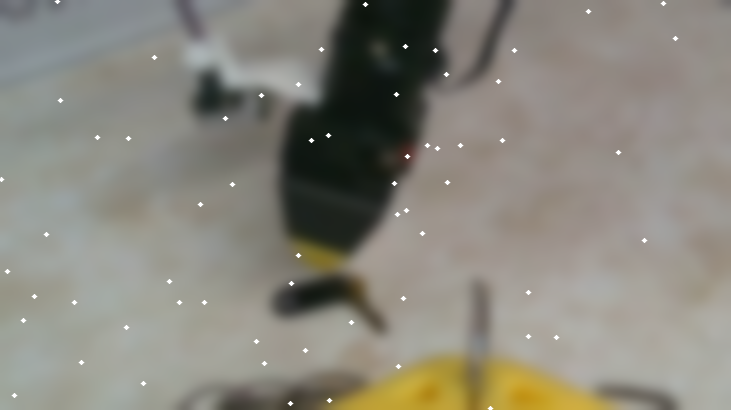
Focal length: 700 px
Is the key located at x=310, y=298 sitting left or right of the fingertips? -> I'm going with left.
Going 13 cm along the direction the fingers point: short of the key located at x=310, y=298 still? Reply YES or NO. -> YES
